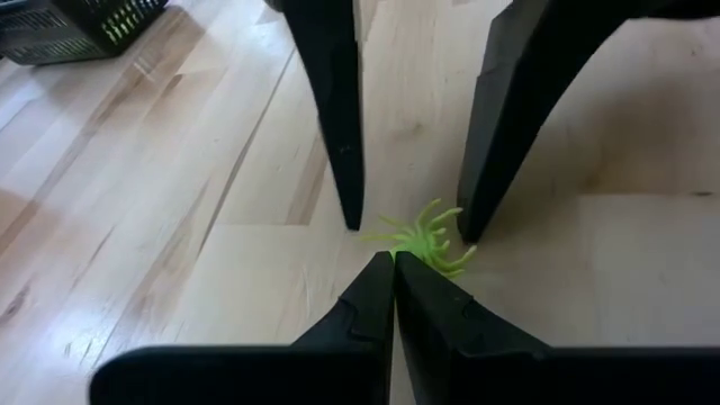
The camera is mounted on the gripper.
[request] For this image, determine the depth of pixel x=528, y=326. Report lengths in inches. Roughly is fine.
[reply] 4 inches
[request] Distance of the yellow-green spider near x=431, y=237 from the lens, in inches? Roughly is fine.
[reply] 5 inches
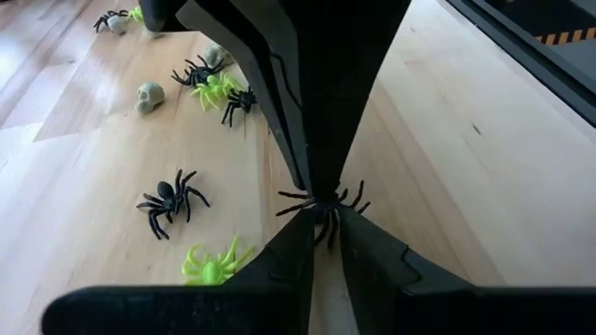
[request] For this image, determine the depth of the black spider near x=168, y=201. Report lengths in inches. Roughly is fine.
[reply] 5 inches
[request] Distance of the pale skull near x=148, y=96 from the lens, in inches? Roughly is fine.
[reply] 7 inches
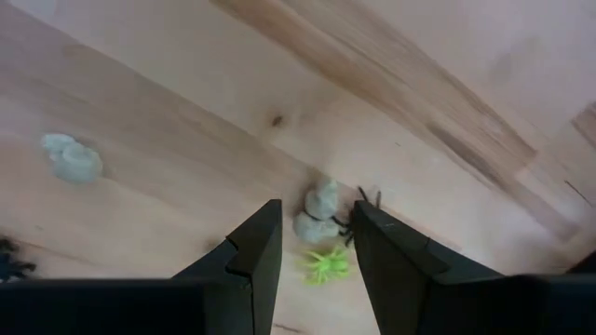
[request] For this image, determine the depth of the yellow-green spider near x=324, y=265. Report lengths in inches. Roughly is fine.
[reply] 6 inches
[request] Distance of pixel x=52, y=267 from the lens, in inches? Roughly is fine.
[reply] 5 inches
